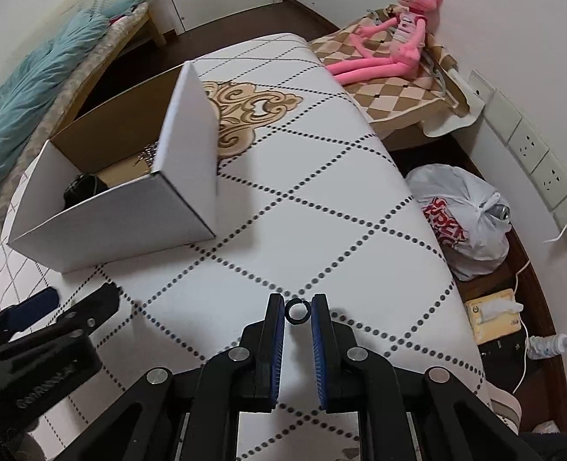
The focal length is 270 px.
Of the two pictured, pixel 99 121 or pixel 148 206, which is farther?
pixel 99 121

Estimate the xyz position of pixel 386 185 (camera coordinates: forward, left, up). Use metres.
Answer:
(0.164, -0.067, 0.030)

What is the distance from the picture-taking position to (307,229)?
0.163 metres

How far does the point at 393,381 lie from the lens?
0.059 meters

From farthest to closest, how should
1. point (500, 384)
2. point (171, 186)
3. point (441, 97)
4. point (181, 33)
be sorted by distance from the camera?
point (181, 33) > point (441, 97) > point (500, 384) > point (171, 186)

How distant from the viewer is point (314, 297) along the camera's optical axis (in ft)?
0.364

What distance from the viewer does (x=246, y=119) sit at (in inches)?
8.76

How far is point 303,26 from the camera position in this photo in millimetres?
1283

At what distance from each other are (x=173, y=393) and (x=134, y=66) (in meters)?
2.281

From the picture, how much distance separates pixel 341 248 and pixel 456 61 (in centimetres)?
65.0

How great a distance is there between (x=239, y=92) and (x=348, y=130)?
0.128 metres

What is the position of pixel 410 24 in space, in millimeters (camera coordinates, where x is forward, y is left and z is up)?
(450, -299, 505)

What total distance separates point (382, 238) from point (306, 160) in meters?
0.078

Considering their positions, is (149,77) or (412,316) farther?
(149,77)

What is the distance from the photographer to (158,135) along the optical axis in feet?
0.723

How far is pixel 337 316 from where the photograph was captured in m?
0.136

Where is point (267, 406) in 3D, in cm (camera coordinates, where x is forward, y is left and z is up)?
(6.1, 0.5, -4.8)

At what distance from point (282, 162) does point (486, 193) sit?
46.7 cm

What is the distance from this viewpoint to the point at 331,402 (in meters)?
0.060

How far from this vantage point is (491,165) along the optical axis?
48.9 cm

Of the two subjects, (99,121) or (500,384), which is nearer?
(99,121)

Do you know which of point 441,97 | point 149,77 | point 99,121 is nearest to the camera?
point 99,121

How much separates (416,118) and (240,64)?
1.312 feet
